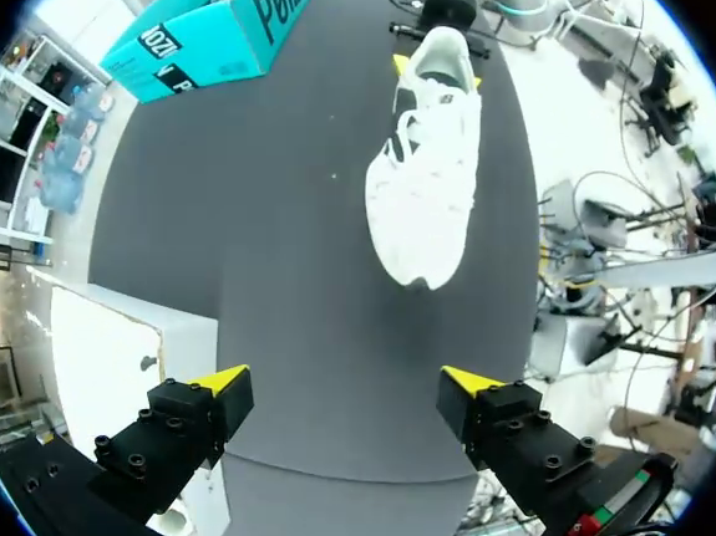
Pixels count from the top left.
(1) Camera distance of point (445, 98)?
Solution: Roughly 20.6 centimetres.
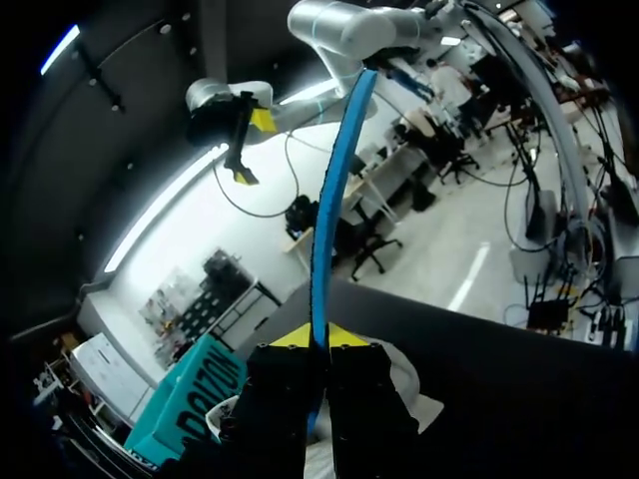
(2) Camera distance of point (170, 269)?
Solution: Roughly 256.5 centimetres.
